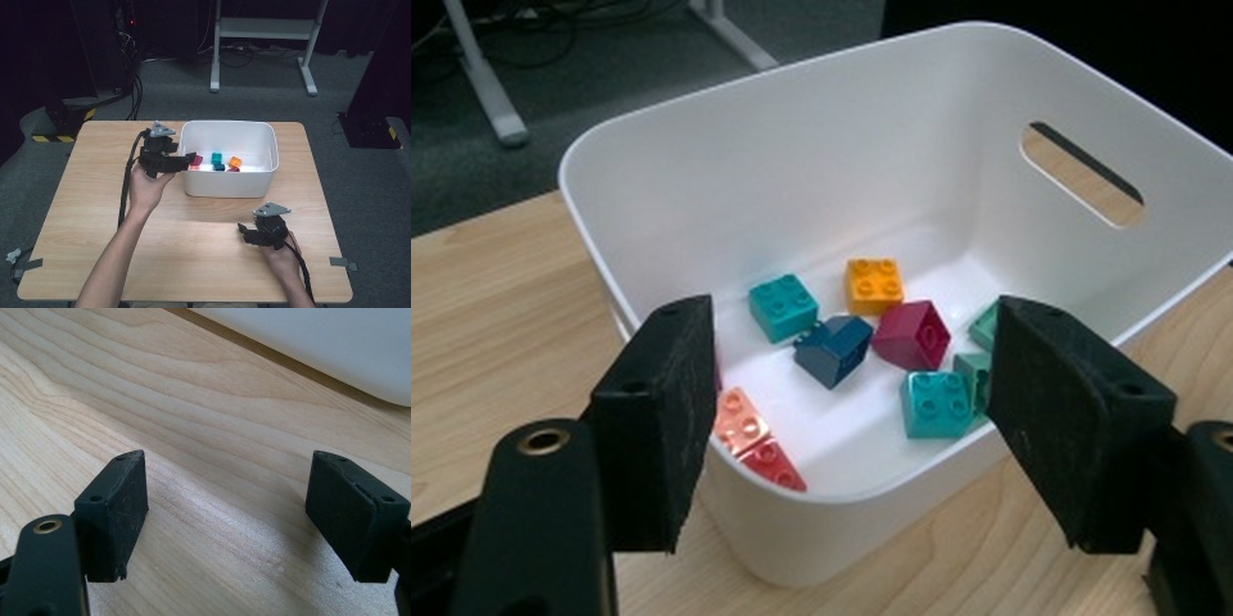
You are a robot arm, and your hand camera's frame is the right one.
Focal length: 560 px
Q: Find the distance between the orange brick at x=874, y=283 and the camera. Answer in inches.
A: It's roughly 13.6 inches from the lens.
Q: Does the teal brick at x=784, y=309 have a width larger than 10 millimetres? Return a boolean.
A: True
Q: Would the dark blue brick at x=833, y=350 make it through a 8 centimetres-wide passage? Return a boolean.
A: True
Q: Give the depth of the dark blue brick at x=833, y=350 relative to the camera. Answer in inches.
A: Its depth is about 12.0 inches.
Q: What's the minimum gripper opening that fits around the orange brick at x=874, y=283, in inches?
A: I'd say 1.4 inches.
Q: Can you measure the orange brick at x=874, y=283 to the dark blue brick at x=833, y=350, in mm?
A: roughly 63 millimetres
